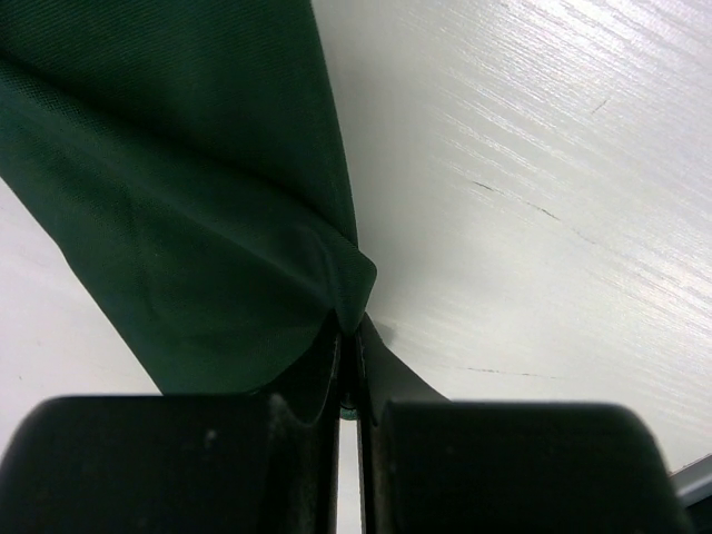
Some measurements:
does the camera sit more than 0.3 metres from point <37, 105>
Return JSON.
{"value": false}
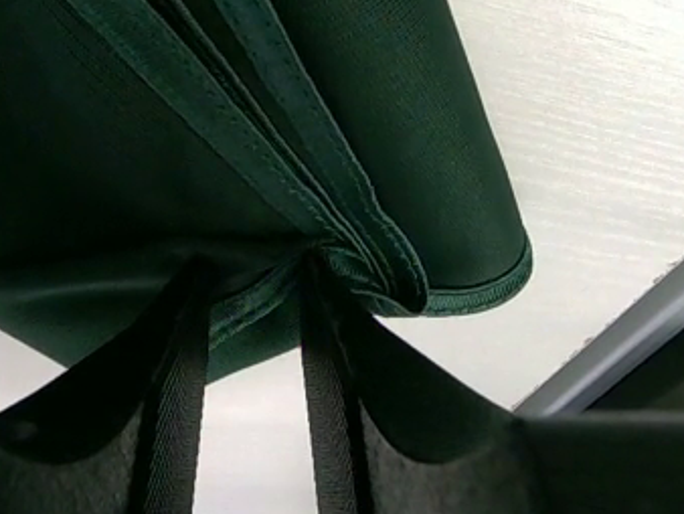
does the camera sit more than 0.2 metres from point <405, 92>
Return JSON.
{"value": false}
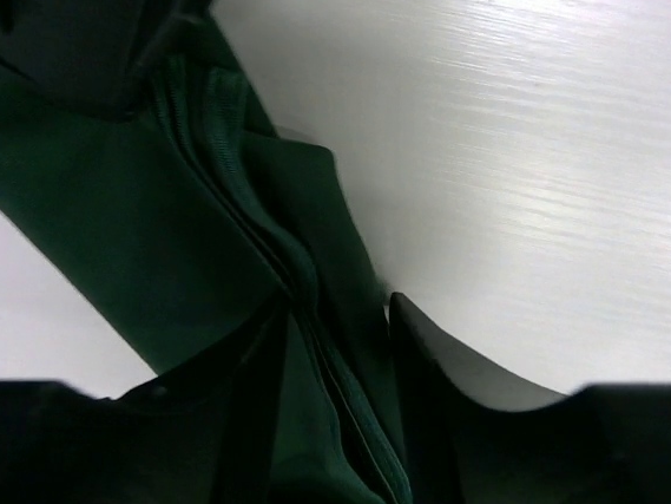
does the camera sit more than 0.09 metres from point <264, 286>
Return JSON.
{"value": true}
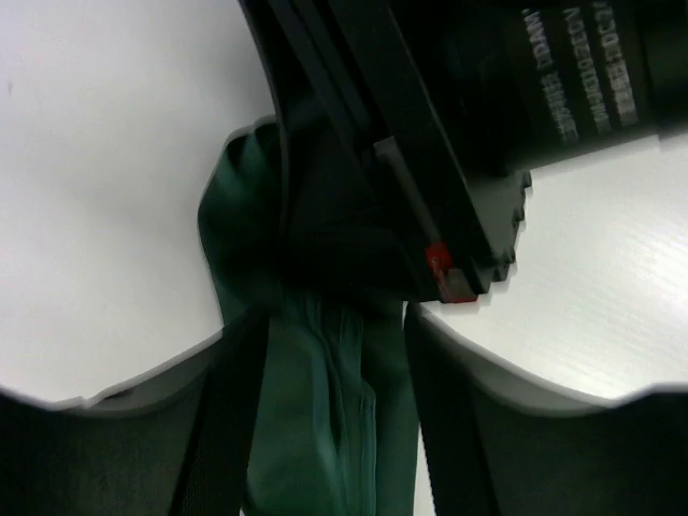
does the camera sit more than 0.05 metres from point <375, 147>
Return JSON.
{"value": true}
